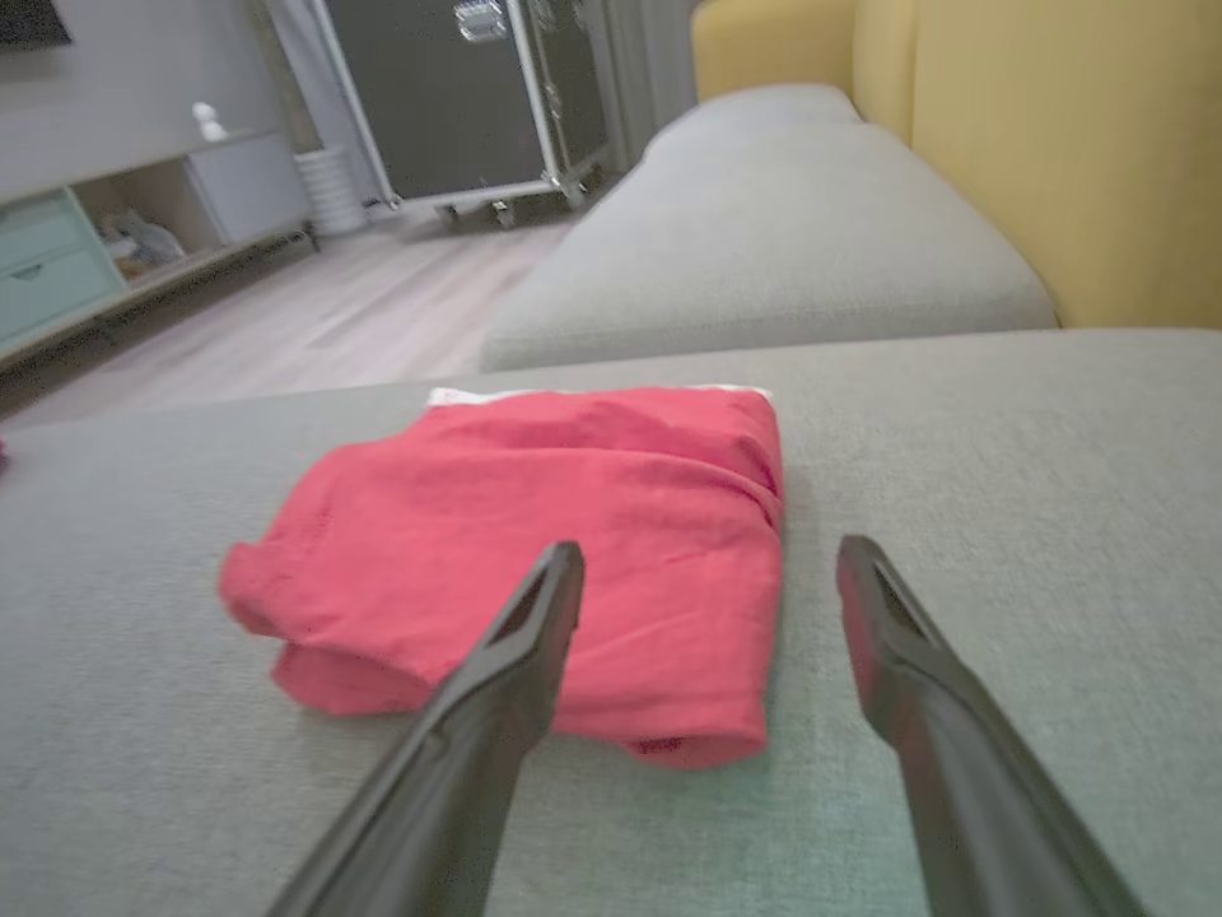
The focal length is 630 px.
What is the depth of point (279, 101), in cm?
274.9
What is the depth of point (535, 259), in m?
2.129
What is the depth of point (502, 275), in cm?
202.5
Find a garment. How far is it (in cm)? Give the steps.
Position in the image: (630, 473)
Edge pixels: (225, 566), (779, 580)
Size in the image = √((779 - 225)² + (580 - 566)²) = 554 px
Actual size ≈ 15.9 cm
Depth = focal length × actual size / size in the image = 630 × 15.9 / 554 = 18.1 cm
